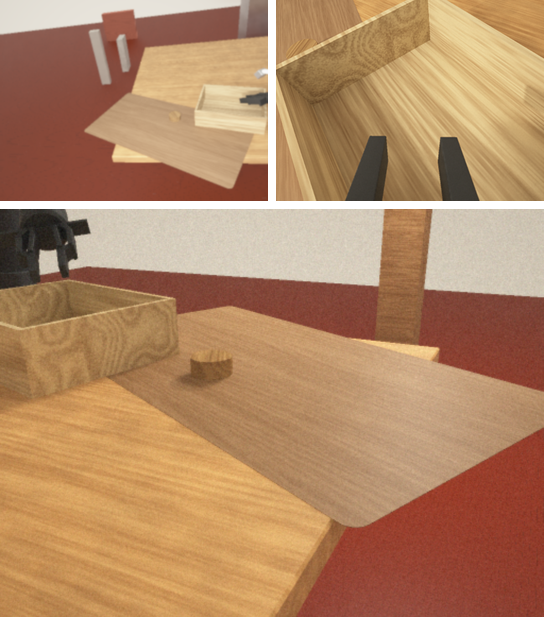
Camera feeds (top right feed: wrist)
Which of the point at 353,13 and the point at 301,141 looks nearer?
the point at 301,141

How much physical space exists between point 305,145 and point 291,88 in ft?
0.293

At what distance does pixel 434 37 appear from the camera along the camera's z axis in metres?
0.280

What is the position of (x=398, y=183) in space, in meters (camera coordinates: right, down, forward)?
(-0.011, 0.080, 0.188)

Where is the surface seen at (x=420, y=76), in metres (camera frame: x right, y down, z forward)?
(0.014, -0.032, 0.258)

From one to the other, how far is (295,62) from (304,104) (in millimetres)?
48

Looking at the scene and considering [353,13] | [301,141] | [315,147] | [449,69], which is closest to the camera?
[301,141]

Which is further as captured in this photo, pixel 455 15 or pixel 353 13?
pixel 353 13

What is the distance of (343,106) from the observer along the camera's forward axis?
248 millimetres

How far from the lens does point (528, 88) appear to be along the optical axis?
0.180 meters

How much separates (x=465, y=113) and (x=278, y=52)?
32.5 cm

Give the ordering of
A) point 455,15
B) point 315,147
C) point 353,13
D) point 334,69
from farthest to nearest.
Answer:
point 353,13, point 334,69, point 455,15, point 315,147

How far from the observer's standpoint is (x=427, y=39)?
28.9 centimetres

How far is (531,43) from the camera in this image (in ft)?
0.877

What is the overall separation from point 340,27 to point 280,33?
120mm

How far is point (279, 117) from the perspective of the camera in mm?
256

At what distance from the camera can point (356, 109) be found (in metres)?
0.243

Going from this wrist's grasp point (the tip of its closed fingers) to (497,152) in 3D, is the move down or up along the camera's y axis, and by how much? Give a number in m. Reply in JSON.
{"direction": "down", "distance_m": 0.024}

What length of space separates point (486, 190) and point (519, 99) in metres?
0.096

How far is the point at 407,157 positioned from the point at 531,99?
0.133 metres

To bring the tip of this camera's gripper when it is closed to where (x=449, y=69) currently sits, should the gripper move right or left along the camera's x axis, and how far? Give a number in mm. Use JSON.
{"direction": "right", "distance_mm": 50}

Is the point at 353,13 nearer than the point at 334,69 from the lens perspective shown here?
No

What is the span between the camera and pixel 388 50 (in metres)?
0.262

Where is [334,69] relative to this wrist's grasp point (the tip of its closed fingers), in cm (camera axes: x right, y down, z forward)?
(-9.3, -6.5, 12.8)

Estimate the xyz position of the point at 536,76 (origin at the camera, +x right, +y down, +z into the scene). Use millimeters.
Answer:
(108, -20, 166)

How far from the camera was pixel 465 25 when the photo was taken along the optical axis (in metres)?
0.208

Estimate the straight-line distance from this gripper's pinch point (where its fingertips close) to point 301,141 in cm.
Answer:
10.0
